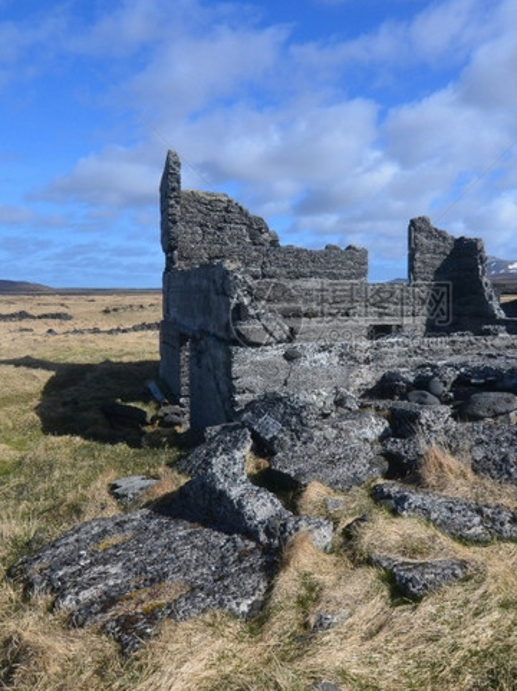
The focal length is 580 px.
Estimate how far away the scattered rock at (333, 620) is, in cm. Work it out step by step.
Edges: (312, 619), (349, 616)
True size ~ 27.8 cm
Size in the image = sqrt((349 - 312)**2 + (619 - 616)**2) = 37 px
Distance from the camera = focal length * true size / size in the image = 580 * 27.8 / 37 = 435.8 cm
